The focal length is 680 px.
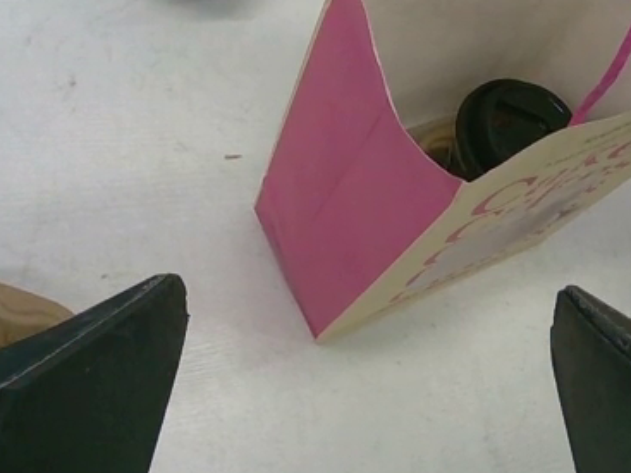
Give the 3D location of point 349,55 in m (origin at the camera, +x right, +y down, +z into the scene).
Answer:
(0.014, -0.071, 0.264)

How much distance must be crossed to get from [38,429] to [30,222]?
1.306ft

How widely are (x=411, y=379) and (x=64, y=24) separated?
361mm

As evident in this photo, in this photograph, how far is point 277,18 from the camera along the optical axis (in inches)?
21.72

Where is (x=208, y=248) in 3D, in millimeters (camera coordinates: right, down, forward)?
(-73, 8, 481)

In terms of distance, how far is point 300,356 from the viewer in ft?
1.544

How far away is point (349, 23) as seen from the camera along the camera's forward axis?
257mm

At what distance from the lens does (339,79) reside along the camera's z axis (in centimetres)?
28.0

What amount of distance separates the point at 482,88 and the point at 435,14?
0.094 metres

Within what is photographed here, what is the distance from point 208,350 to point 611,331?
1.237ft

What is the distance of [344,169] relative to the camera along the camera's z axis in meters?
0.309

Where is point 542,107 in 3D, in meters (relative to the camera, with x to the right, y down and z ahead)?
(0.149, -0.085, 0.429)

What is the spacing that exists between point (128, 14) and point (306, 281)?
0.841ft

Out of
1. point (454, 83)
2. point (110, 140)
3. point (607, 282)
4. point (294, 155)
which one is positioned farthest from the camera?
point (607, 282)

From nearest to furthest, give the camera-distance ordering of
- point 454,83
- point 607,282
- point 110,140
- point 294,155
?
point 294,155 → point 454,83 → point 110,140 → point 607,282

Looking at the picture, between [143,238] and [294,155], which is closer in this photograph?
[294,155]

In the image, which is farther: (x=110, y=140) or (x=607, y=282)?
(x=607, y=282)

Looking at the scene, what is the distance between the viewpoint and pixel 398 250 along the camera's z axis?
0.982 ft

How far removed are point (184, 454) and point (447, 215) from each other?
260 millimetres

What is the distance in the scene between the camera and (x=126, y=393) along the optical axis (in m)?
0.123

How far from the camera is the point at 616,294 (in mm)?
540

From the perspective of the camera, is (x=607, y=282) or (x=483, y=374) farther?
(x=607, y=282)

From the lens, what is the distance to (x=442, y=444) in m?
0.472
